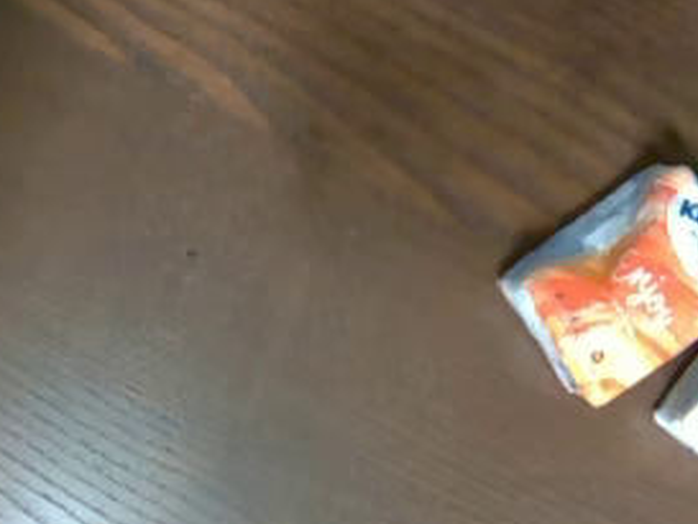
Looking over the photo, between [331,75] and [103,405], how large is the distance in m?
0.15

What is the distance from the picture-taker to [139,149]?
1.018 feet

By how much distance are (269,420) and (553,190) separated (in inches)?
5.33

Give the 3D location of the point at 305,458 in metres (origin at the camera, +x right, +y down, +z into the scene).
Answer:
(-0.017, 0.074, 0.312)

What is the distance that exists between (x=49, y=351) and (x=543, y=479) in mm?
192

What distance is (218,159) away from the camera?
314mm

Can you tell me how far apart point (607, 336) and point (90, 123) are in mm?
198

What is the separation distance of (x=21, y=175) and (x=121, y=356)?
0.260 feet

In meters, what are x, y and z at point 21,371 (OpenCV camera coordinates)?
(-0.124, 0.042, 0.300)

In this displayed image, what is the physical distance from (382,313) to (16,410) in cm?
14.4

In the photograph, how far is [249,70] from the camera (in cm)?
31.7

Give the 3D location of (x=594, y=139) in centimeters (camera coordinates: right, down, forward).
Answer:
(8.8, -4.4, 33.2)

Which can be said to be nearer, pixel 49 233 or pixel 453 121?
pixel 49 233

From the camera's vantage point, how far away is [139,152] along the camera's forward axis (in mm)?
310

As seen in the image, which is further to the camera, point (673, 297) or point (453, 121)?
point (453, 121)

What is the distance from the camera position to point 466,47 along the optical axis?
328 mm

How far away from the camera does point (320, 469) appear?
31.2cm

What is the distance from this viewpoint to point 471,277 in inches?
12.74

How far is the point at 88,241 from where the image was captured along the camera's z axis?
30.6 cm

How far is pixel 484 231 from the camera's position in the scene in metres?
0.33

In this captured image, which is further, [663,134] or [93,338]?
[663,134]
